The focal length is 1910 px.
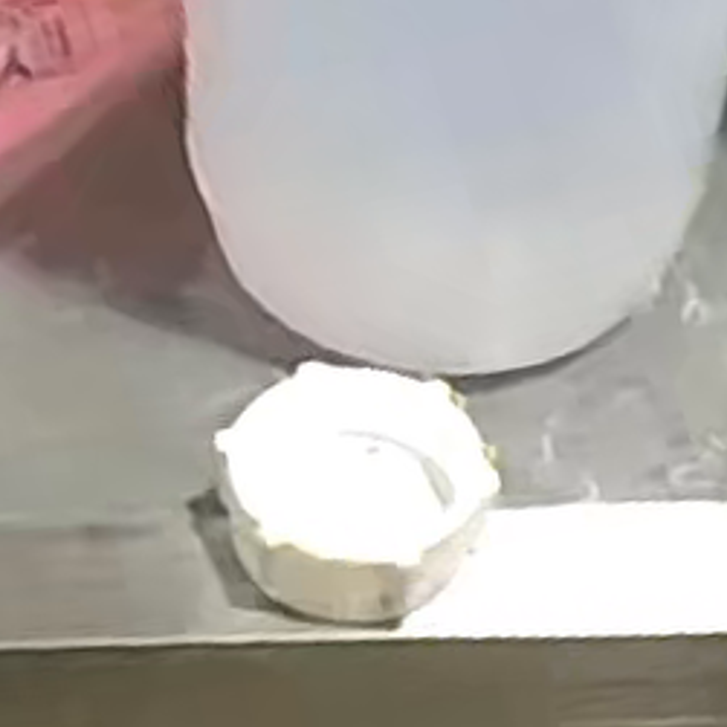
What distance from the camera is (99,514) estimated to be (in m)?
0.295

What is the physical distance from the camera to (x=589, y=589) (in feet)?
0.954

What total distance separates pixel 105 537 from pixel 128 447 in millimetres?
17

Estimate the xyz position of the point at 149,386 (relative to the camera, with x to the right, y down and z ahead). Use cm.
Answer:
(-3.5, 0.4, 31.2)

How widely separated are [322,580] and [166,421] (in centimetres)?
4.7

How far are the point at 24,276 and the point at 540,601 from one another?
0.107 metres

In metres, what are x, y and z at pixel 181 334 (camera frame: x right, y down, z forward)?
(-0.031, -0.005, 0.321)

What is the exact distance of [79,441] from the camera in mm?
303

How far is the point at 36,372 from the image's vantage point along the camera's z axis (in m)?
0.313

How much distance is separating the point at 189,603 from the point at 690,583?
0.252 ft

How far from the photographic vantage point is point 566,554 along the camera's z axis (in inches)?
11.58

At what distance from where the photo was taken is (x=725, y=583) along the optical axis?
0.291 m

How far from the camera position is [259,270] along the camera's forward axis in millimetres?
323

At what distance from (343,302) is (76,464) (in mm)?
52

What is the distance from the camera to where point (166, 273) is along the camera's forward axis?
13.04 inches

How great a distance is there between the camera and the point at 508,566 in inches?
11.48

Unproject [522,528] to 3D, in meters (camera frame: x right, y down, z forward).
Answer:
(0.025, 0.026, 0.295)
